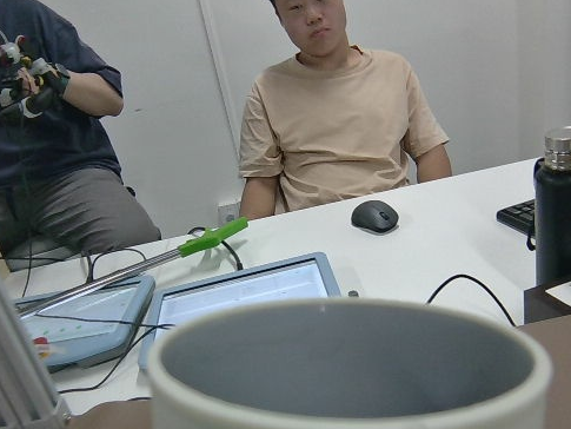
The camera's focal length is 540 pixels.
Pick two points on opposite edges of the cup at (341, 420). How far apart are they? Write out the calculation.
Physical size ≈ 7.5 cm
Edges: (153, 420), (543, 420)
Apparent size = 543 - 153 = 390 px
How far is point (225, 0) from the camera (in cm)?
211.8
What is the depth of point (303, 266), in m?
0.89
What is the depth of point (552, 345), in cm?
49.6
